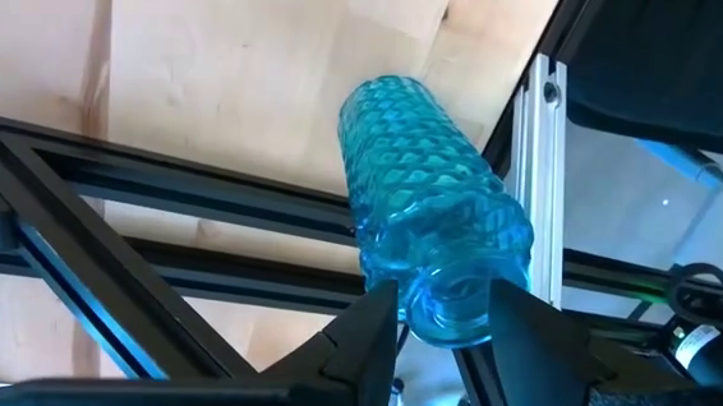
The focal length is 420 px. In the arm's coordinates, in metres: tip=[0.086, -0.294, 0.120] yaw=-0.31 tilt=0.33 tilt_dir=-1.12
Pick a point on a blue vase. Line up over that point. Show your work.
Blue vase: at (428, 254)
Going straight down, the gripper lands at: (442, 284)
Offset right in the picture ≈ -0.003 m
Offset up in the picture ≈ 0.006 m
Picture right, in the arm's axes = (cos(yaw), sin(yaw)) = (cos(-0.31), sin(-0.31)) = (0.952, -0.305)
Picture up, in the arm's axes = (-sin(yaw), cos(yaw)) = (0.305, 0.952)
Move = offset right × picture right + offset up × picture up = -0.003 × (0.952, -0.305) + 0.006 × (0.305, 0.952) = (-0.001, 0.007) m
Target = tip + move = (0.086, -0.294) + (-0.001, 0.007) = (0.085, -0.287) m
Length of the move = √((-0.001)² + 0.007²) = 0.007 m
Lined up before moving (within 0.02 m)? 0.007 < 0.02, so yes
